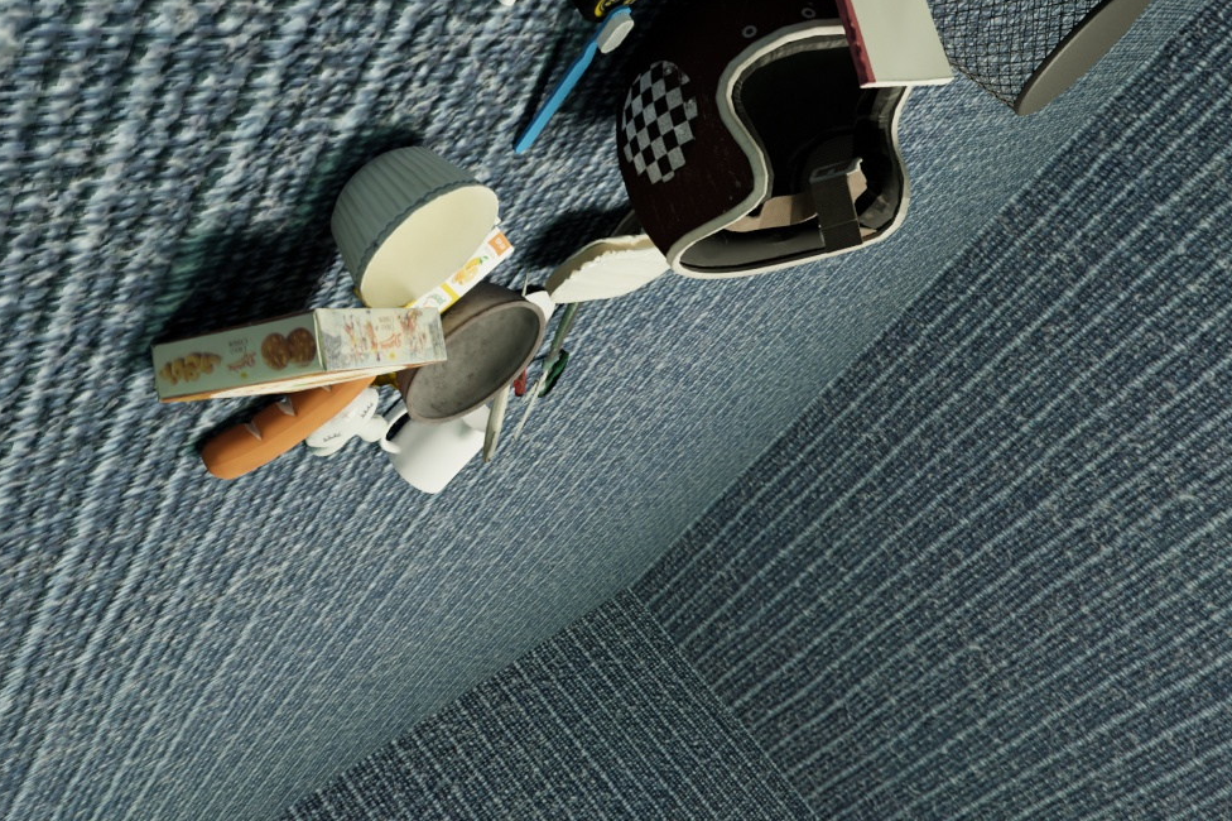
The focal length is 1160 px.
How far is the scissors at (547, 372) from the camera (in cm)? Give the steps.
Opposite edges: (577, 303), (517, 438)
Physical size across the view ≈ 16.4 cm
Size in the image = √((577 - 517)² + (438 - 303)²) = 148 px
Depth = focal length × physical size / size in the image = 1160 × 16.4 / 148 = 128.5 cm
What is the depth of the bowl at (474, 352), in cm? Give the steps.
Opposite edges: (408, 415), (531, 301)
Physical size across the view ≈ 14.5 cm
Size in the image = √((531 - 408)² + (415 - 301)²) = 168 px
Depth = focal length × physical size / size in the image = 1160 × 14.5 / 168 = 100.1 cm
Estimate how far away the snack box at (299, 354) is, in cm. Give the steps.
Opposite edges: (155, 378), (440, 324)
Physical size across the view ≈ 19.9 cm
Size in the image = √((440 - 155)² + (378 - 324)²) = 290 px
Depth = focal length × physical size / size in the image = 1160 × 19.9 / 290 = 79.6 cm
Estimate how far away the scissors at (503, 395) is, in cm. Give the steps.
Opposite edges: (529, 271), (483, 464)
Physical size across the view ≈ 19.2 cm
Size in the image = √((529 - 483)² + (464 - 271)²) = 198 px
Depth = focal length × physical size / size in the image = 1160 × 19.2 / 198 = 112.5 cm
